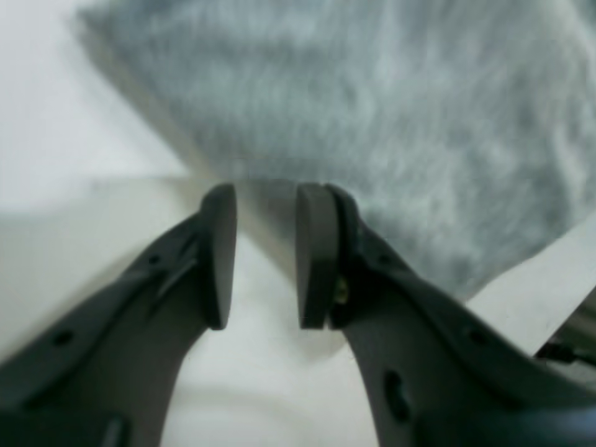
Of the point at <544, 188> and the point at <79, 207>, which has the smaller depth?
the point at <79, 207>
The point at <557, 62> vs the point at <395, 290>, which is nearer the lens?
the point at <395, 290>
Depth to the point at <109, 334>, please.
5.8 cm
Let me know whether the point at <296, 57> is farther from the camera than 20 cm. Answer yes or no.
no
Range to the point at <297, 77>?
14.1 cm
